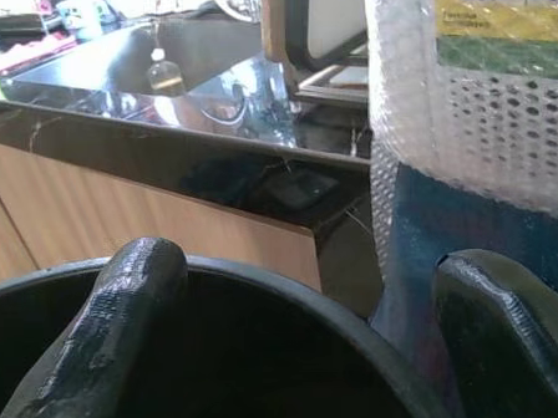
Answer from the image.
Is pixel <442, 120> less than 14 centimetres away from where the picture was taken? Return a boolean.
False
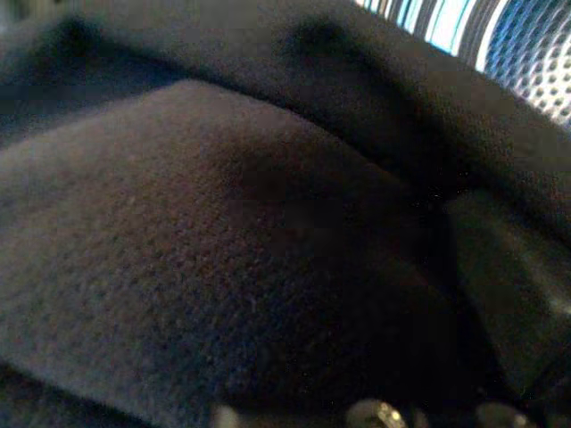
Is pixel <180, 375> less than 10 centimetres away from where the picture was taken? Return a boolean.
True
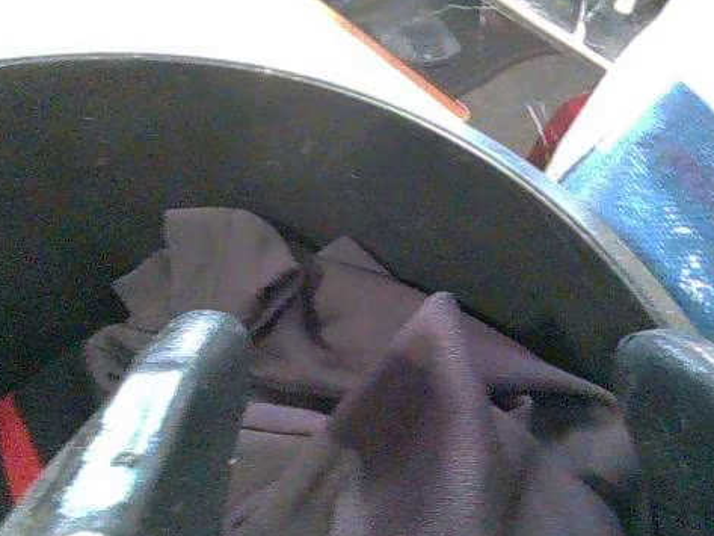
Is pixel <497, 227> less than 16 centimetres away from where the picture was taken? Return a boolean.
False
